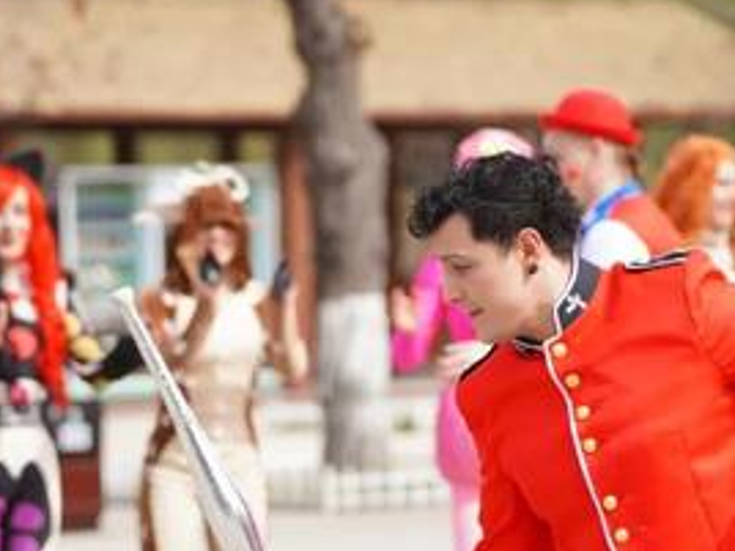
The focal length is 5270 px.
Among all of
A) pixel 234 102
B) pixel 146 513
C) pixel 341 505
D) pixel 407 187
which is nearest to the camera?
pixel 146 513

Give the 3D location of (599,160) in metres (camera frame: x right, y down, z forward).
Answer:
(0.61, -0.30, 13.75)

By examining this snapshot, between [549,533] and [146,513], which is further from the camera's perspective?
[146,513]

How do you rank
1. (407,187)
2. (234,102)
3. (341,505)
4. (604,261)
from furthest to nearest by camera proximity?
(407,187), (234,102), (341,505), (604,261)

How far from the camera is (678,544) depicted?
8142mm

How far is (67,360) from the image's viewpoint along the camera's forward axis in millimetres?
14703

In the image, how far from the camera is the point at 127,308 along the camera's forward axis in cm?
1065

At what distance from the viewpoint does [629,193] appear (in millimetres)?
13604

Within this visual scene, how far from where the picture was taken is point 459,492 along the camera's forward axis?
52.2 ft

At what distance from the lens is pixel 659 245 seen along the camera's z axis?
43.3ft

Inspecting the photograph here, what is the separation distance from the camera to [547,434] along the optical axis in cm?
825

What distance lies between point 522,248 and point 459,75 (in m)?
53.4

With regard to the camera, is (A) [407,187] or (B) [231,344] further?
(A) [407,187]

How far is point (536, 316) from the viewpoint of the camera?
8.15m

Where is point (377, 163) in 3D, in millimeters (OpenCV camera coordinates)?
(63, -742, 34783)

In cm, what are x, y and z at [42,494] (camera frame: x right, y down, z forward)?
(-89, 60, 1446)

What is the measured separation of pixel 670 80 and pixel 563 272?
56.6 meters

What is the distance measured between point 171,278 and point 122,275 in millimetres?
41318

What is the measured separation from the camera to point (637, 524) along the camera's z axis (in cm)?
818

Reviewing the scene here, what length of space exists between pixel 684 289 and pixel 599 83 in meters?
54.8

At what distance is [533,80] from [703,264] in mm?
54070

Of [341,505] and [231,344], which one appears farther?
[341,505]

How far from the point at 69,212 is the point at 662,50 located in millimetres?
13091
